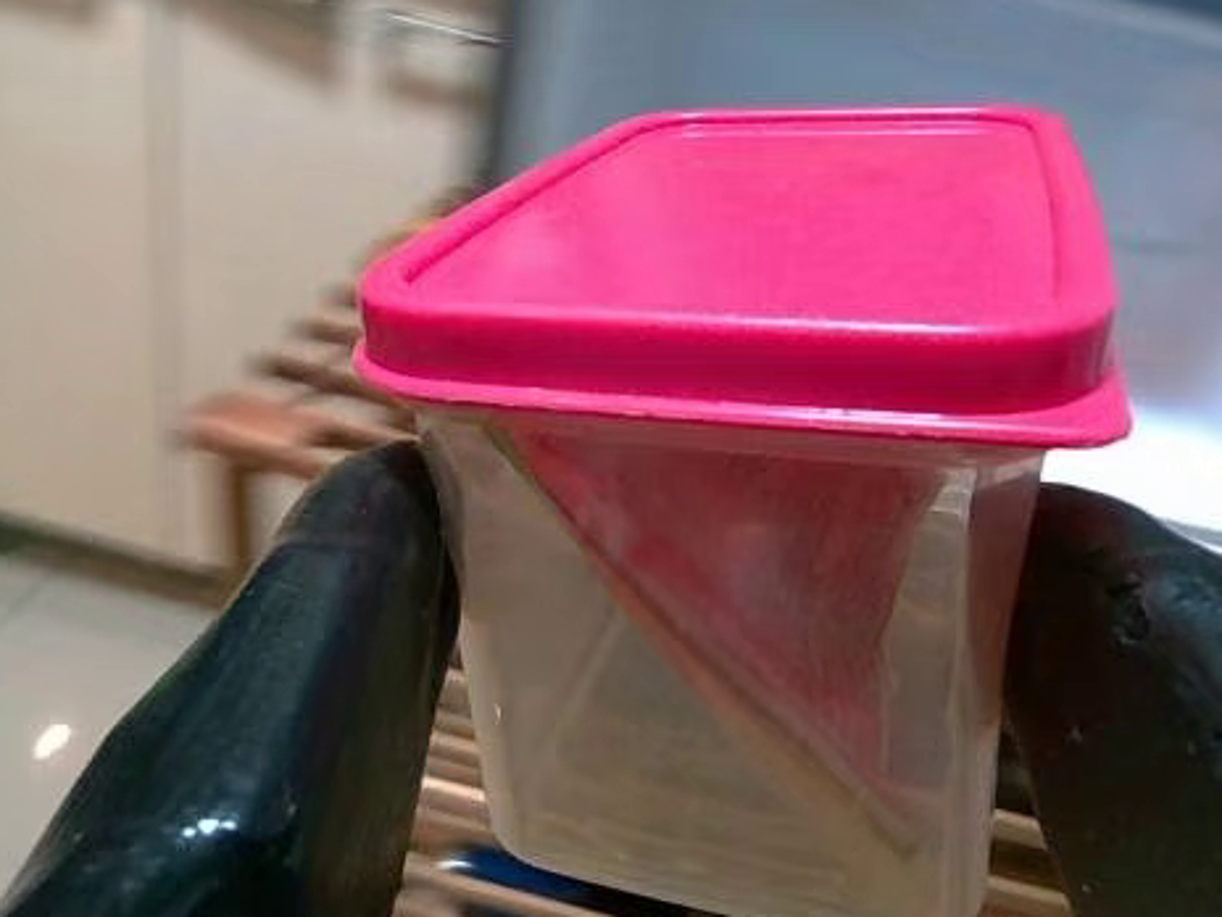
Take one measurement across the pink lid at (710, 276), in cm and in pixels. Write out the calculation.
Actual size ≈ 5.9 cm
Endpoints: (364, 276), (1112, 276)
Size in pixels = 1112 − 364 = 748 px
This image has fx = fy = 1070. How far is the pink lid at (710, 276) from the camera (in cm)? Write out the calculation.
Depth = focal length × actual size / size in pixels = 1070 × 5.9 / 748 = 8.4 cm
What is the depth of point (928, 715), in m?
0.09
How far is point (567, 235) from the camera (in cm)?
10.5
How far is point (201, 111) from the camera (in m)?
0.89
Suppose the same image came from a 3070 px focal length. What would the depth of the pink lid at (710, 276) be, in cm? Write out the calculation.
Depth = focal length × actual size / size in pixels = 3070 × 5.9 / 748 = 24.2 cm
